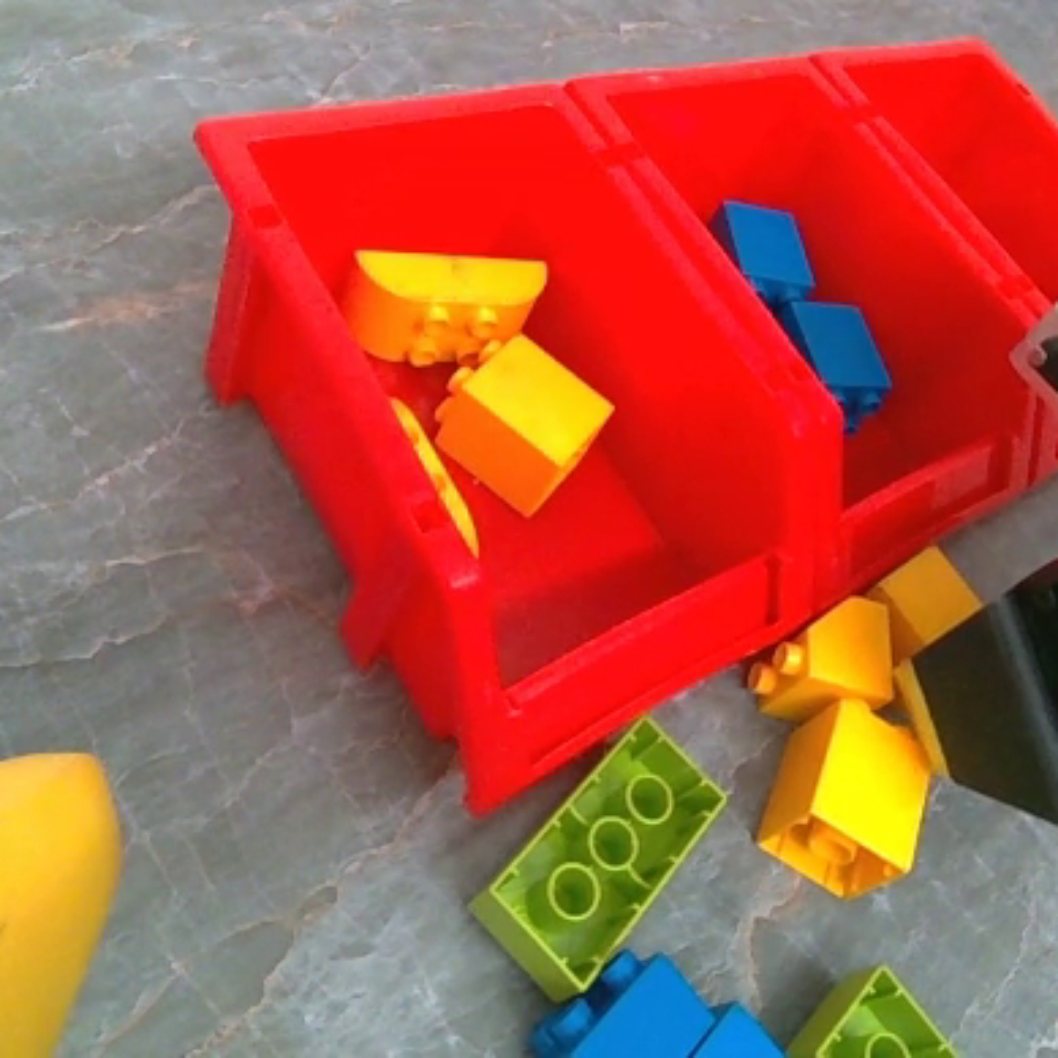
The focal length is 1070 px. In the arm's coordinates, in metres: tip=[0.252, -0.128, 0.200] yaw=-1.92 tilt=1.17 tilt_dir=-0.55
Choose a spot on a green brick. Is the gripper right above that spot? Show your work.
Green brick: pixel (567, 901)
Where the gripper would land: below the image
Offset right in the image ≈ 0.060 m
Offset up in the image ≈ 0.037 m
Image right, in the arm's axes = (cos(yaw), sin(yaw)) = (cos(-1.92), sin(-1.92)) = (-0.342, -0.940)
Image up, in the arm's axes = (-sin(yaw), cos(yaw)) = (0.940, -0.342)
Move = offset right × image right + offset up × image up = 0.060 × (-0.342, -0.940) + 0.037 × (0.940, -0.342) = (0.014, -0.069) m
Goal = tip + move = (0.252, -0.128) + (0.014, -0.069) = (0.266, -0.197) m
Length of the move = √(0.014² + (-0.069)²) = 0.070 m
Lined up (within 0.02 m)? 0.070 ≥ 0.02, so no
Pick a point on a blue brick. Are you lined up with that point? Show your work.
Blue brick: pixel (640, 1010)
Where the gripper would land: below the image
Offset right in the image ≈ 0.073 m
Offset up in the image ≈ 0.012 m
Image right, in the arm's axes = (cos(yaw), sin(yaw)) = (cos(-1.92), sin(-1.92)) = (-0.342, -0.940)
Image up, in the arm's axes = (-sin(yaw), cos(yaw)) = (0.940, -0.342)
Move = offset right × image right + offset up × image up = 0.073 × (-0.342, -0.940) + 0.012 × (0.940, -0.342) = (-0.014, -0.073) m
Goal = tip + move = (0.252, -0.128) + (-0.014, -0.073) = (0.238, -0.201) m
Length of the move = √((-0.014)² + (-0.073)²) = 0.074 m
Lined up (within 0.02 m)? 0.074 ≥ 0.02, so no
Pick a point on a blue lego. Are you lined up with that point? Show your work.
Blue lego: pixel (760, 240)
Where the gripper would land: below the image
Offset right in the image ≈ 0.120 m
Offset up in the image ≈ 0.272 m
Image right, in the arm's axes = (cos(yaw), sin(yaw)) = (cos(-1.92), sin(-1.92)) = (-0.342, -0.940)
Image up, in the arm's axes = (-sin(yaw), cos(yaw)) = (0.940, -0.342)
Move = offset right × image right + offset up × image up = 0.120 × (-0.342, -0.940) + 0.272 × (0.940, -0.342) = (0.215, -0.206) m
Goal = tip + move = (0.252, -0.128) + (0.215, -0.206) = (0.467, -0.334) m
Length of the move = √(0.215² + (-0.206)²) = 0.298 m
Lined up (within 0.02 m)? 0.298 ≥ 0.02, so no
